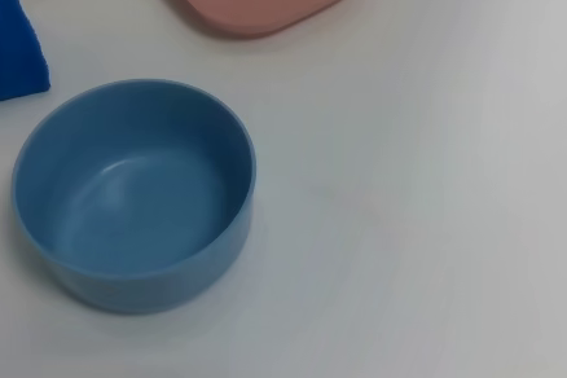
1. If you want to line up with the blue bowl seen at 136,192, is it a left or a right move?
left
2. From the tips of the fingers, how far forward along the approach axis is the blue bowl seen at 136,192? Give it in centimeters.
about 27.9 cm
